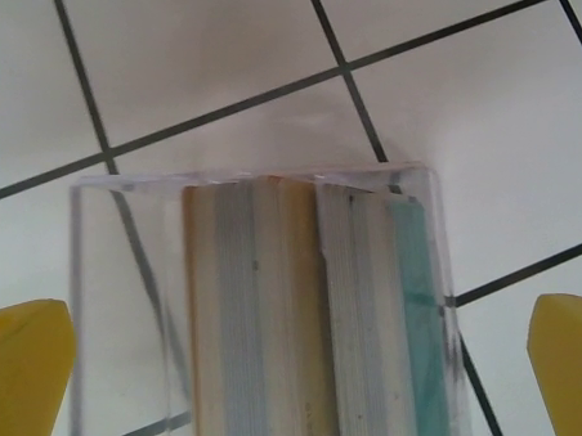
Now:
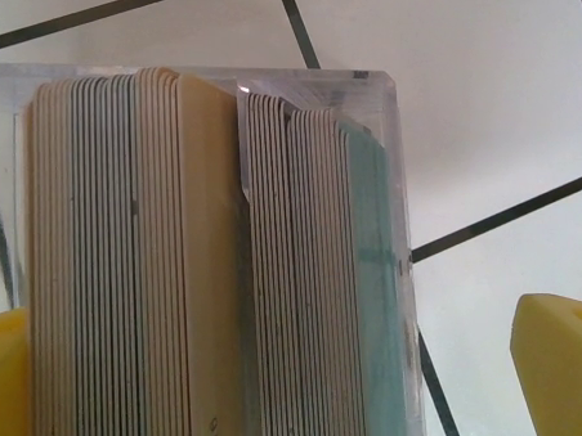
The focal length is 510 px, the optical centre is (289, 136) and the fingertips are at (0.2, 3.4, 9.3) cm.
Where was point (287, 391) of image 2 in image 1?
[356, 389]
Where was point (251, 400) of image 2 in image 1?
[332, 395]
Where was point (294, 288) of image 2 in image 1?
[359, 318]
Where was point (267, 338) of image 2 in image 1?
[342, 353]
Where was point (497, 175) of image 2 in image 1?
[533, 232]
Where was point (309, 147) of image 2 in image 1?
[367, 217]
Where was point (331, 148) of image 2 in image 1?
[383, 217]
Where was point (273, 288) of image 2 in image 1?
[345, 318]
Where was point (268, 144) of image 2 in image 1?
[338, 217]
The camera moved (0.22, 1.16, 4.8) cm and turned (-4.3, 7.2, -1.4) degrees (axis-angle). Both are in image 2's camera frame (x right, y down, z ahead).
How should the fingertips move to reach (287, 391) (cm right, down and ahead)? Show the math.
Same point in image 1: (356, 389)
Lens distortion: small
Corrected for the turn = (356, 389) rotated by (4.3, -7.2, 1.4) degrees = (285, 342)
Disparity in y = 342 - 391 = -49 px
Pixels from centre = 342 - 136 = 206 px
Depth = (focal length * move down - pixels from centre * move ahead) / disparity = (510 * 1.16 - 206 * 4.8) / (-49) = (591.6 - 988.8) / (-49) = -397.2 / (-49) = 8.1 cm
Right of the camera = (x - centre x) * depth / focal length = (287 - 289) * 8.1 / 510 = 0.0 cm
Down from the camera = (y - centre y) * depth / focal length = (391 - 136) * 8.1 / 510 = 4.0 cm
Offset = (right, down, depth) - fingertips = (0.0, 4.0, 8.1) - (0.2, 3.4, 9.3) = (-0.2, 0.6, -1.2) cm
Would closing now pinch that exact spot? yes
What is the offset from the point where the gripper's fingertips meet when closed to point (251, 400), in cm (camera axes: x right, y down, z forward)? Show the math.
Same point in image 1: (332, 395)
Lens distortion: small
Corrected for the turn = (332, 395) rotated by (4.3, -7.2, 1.4) degrees = (262, 348)
Disparity in y = 348 - 400 = -52 px
Pixels from centre = 348 - 136 = 212 px
Depth = (focal length * move down - pixels from centre * move ahead) / disparity = (510 * 1.16 - 212 * 4.8) / (-52) = (591.6 - 1017.6) / (-52) = -426 / (-52) = 8.2 cm
Right of the camera = (x - centre x) * depth / focal length = (251 - 289) * 8.2 / 510 = -0.6 cm
Down from the camera = (y - centre y) * depth / focal length = (400 - 136) * 8.2 / 510 = 4.2 cm
Offset = (right, down, depth) - fingertips = (-0.6, 4.2, 8.2) - (0.2, 3.4, 9.3) = (-0.8, 0.8, -1.1) cm
Would closing now pinch that exact spot? yes
